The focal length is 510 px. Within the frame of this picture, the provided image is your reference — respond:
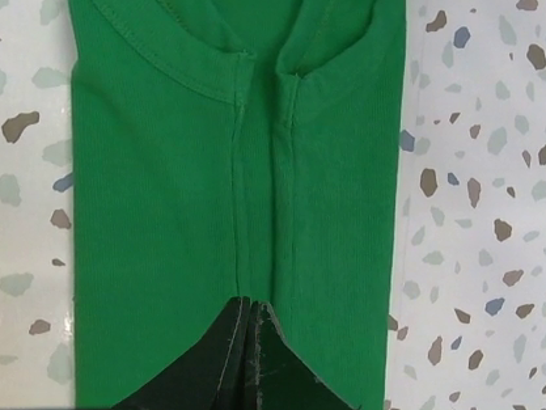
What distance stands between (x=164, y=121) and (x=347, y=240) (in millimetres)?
130

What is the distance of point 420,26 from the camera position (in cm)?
32.9

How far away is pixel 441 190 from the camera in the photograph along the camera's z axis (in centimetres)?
34.6

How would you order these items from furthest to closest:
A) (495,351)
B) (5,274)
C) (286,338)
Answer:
(495,351)
(286,338)
(5,274)

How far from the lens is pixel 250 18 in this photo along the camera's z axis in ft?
0.92

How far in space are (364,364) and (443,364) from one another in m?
0.07

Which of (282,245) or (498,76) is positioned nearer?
(282,245)

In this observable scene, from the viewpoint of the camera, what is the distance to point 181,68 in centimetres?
26.5

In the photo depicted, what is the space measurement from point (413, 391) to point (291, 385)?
300mm

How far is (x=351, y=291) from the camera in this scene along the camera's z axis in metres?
0.32

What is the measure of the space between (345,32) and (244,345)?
243 millimetres

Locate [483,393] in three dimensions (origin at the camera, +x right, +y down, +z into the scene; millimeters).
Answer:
(159, 142, 376)

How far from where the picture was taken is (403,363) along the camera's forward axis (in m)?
0.34

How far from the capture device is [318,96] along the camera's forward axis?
29.9cm

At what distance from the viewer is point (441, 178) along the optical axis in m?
0.34

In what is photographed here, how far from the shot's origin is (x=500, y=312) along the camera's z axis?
376 millimetres

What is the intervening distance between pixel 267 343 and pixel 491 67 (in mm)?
318

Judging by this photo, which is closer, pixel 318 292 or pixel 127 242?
pixel 127 242

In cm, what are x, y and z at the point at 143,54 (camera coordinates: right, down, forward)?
(-6.5, -7.5, 25.7)

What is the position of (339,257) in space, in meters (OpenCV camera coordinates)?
(0.041, 0.032, 0.313)

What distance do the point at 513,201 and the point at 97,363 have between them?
0.30 m

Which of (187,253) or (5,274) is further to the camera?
(187,253)

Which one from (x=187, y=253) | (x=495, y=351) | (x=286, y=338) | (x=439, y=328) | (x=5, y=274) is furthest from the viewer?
(x=495, y=351)
